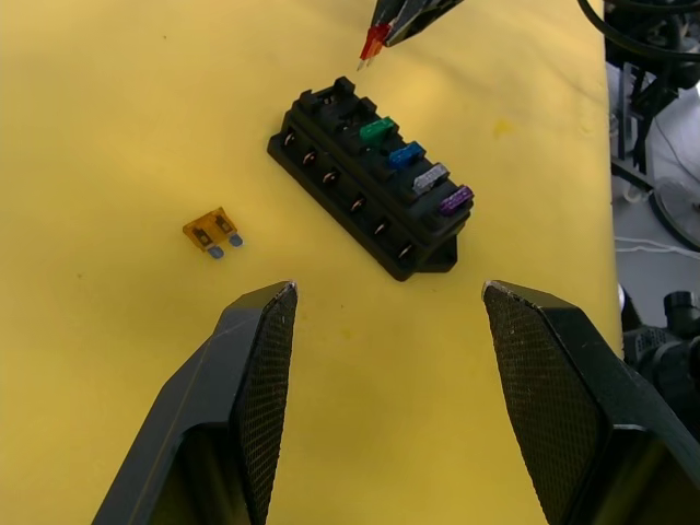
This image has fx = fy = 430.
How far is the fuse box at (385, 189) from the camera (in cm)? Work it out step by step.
Actual size: about 10.8 cm
Edge pixels: (296, 100), (456, 259)
Apparent size = sqrt((456 - 296)^2 + (259 - 100)^2) = 226 px
Depth = focal length * actual size / apparent size = 430 * 10.8 / 226 = 20.5 cm
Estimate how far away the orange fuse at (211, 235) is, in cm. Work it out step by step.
Actual size: about 1.9 cm
Edge pixels: (195, 245), (233, 222)
Apparent size = sqrt((233 - 195)^2 + (245 - 222)^2) = 44 px
Depth = focal length * actual size / apparent size = 430 * 1.9 / 44 = 18.6 cm
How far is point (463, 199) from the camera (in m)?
0.19
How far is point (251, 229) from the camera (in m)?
0.20
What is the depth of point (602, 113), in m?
0.35
